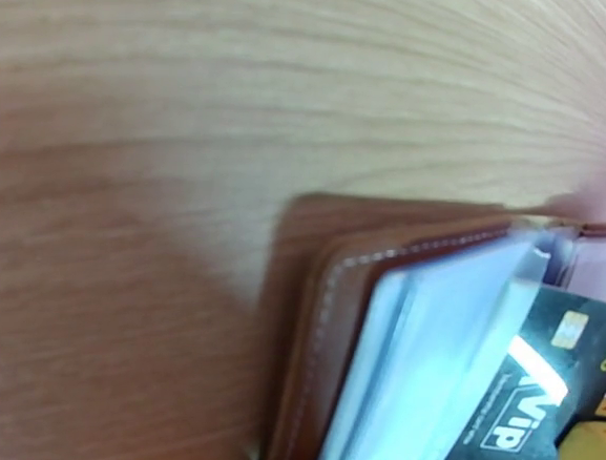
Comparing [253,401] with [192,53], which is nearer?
[192,53]

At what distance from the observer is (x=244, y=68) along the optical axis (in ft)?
0.16

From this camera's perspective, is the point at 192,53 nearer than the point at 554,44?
Yes

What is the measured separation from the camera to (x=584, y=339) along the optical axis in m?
0.10

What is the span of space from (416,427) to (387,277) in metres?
0.05

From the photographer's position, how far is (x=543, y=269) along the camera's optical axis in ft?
0.34

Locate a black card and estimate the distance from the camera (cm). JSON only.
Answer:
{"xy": [533, 405], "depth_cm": 11.0}

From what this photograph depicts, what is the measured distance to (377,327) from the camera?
0.241ft

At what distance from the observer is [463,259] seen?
80 millimetres

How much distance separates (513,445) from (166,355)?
0.378 ft

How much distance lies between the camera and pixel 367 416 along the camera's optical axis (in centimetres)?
8.3

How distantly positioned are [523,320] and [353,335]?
5.7 centimetres

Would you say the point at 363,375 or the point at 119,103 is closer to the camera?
the point at 119,103

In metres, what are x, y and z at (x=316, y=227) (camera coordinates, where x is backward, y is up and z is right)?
(-0.065, 0.000, 0.002)

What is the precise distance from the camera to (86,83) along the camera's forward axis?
0.04m

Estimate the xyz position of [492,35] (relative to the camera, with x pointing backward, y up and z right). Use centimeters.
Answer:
(-7.0, 3.6, 3.5)

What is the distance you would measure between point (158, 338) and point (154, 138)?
2.8cm

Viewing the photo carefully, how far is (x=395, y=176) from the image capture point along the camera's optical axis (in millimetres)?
70
